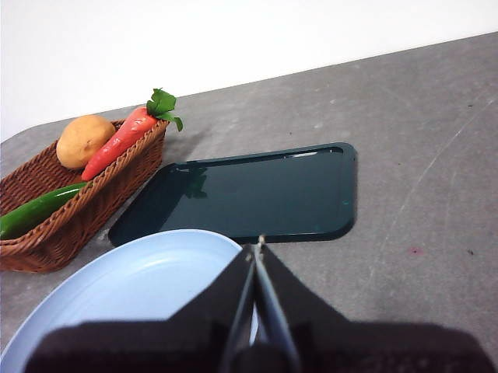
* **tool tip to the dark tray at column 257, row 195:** 0.258 metres
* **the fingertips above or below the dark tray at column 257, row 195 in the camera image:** below
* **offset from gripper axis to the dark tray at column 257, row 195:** right: 0.002 metres; down: 0.076 metres
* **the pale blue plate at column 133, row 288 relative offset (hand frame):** left: 0.107 metres; down: 0.123 metres; forward: 0.149 metres
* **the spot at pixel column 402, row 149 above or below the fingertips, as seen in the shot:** above
